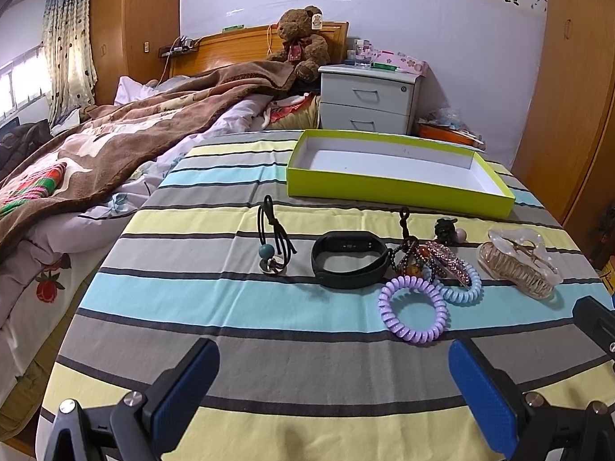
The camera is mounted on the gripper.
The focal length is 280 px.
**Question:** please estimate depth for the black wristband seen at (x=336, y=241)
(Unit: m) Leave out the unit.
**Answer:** 0.236

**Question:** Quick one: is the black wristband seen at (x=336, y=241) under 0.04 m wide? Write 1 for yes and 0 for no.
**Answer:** 0

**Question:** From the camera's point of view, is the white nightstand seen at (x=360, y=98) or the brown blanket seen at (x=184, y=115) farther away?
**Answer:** white nightstand

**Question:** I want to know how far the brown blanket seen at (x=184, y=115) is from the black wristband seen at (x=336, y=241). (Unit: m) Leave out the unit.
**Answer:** 0.963

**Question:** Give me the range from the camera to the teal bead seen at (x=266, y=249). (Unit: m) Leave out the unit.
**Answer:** 0.219

